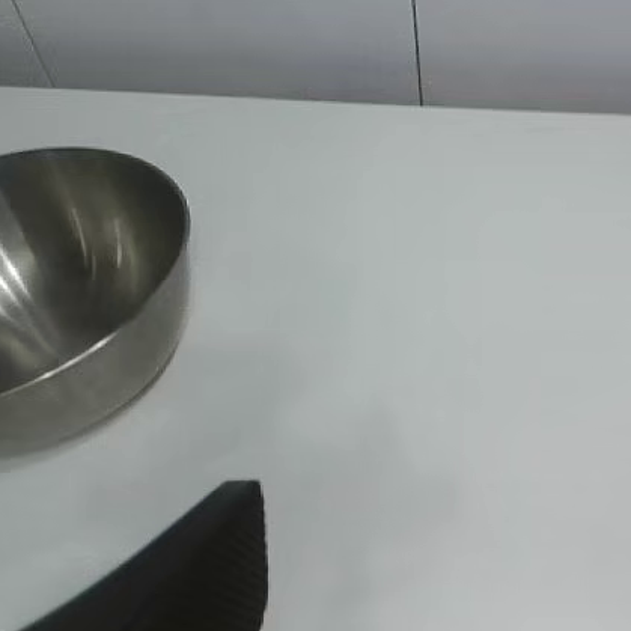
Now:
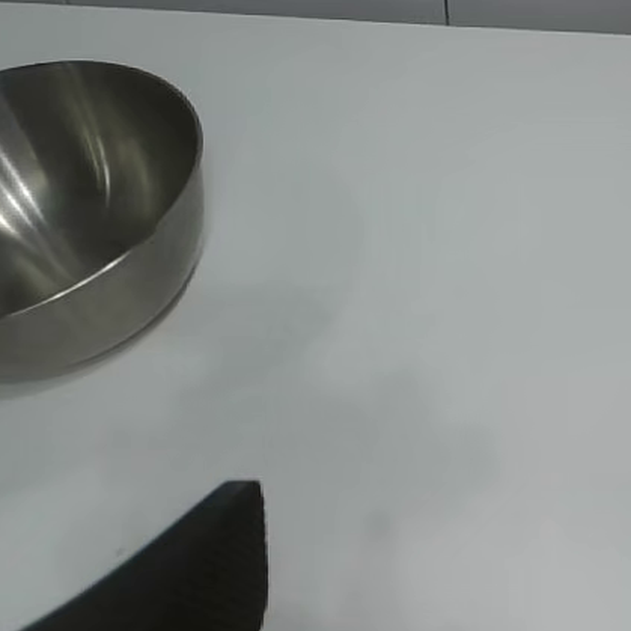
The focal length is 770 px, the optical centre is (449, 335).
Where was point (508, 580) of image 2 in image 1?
out of view
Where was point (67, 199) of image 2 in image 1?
[53, 277]
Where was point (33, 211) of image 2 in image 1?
[20, 289]
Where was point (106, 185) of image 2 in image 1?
[92, 263]
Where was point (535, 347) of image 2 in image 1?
[510, 410]
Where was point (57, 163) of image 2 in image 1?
[45, 243]
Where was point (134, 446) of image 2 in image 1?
[120, 518]
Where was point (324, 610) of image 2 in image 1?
out of view
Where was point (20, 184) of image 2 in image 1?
[7, 263]
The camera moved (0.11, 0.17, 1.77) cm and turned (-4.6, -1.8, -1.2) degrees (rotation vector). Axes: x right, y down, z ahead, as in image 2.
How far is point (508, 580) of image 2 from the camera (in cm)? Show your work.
In image 1: out of view, so can't triangulate
Estimated depth ≈ 32.2 cm
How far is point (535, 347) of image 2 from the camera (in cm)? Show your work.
In image 1: (510, 410)
Lens distortion: small
Without the rotation = (510, 410) rotated by (4.6, 1.8, 1.2) degrees = (533, 350)
Shift in y = 350 - 347 = 3 px, too small to triangulate
Estimated depth ≈ 41.0 cm
